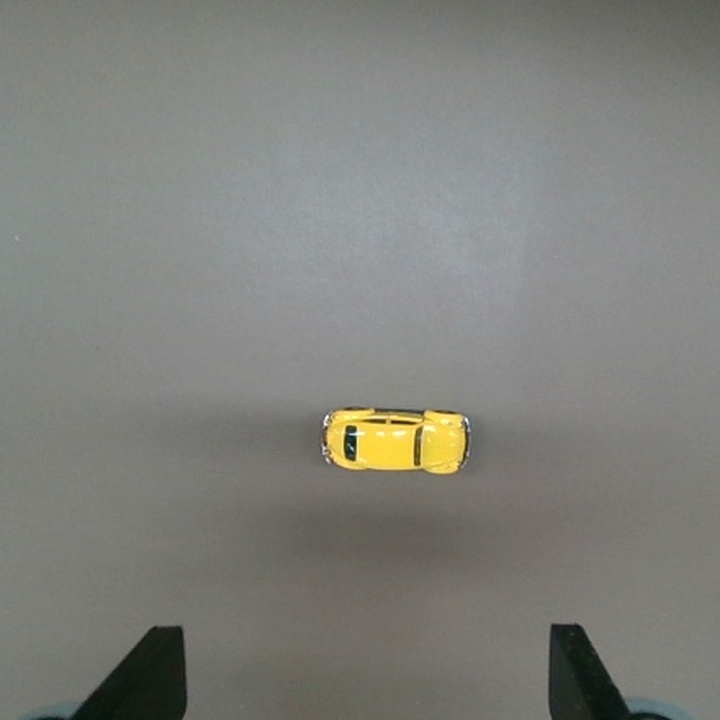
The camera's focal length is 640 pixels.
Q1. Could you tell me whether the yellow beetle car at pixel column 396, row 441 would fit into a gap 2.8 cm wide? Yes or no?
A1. no

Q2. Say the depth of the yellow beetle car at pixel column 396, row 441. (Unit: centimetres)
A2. Its depth is about 44.3 cm.

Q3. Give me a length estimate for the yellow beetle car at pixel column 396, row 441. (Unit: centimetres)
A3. Probably 10.5 cm.

